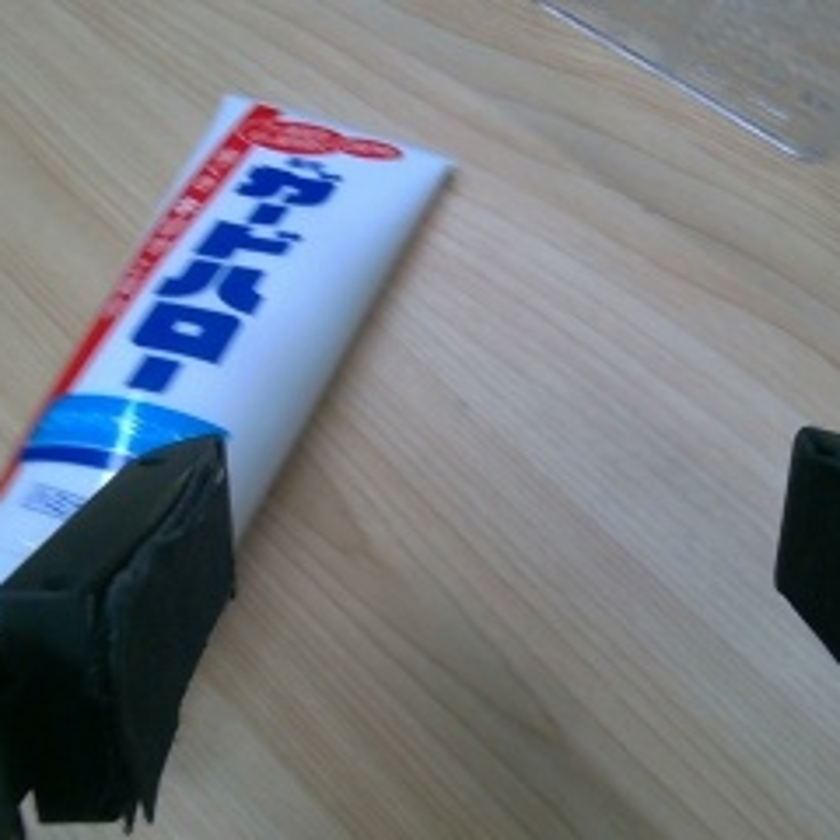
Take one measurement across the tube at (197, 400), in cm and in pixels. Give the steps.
Actual size ≈ 4.2 cm
Edge pixels: (90, 337), (286, 453)
Size in pixels = √((286 − 90)² + (453 − 337)²) = 228 px
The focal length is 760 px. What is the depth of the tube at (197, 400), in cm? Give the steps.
Distance = focal length × actual size ÷ size in pixels = 760 × 4.2 ÷ 228 = 14.0 cm
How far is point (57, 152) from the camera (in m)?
0.194
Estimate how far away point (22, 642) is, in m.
0.062
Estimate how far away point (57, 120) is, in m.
0.198
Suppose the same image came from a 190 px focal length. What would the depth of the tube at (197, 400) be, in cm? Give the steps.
Distance = focal length × actual size ÷ size in pixels = 190 × 4.2 ÷ 228 = 3.5 cm
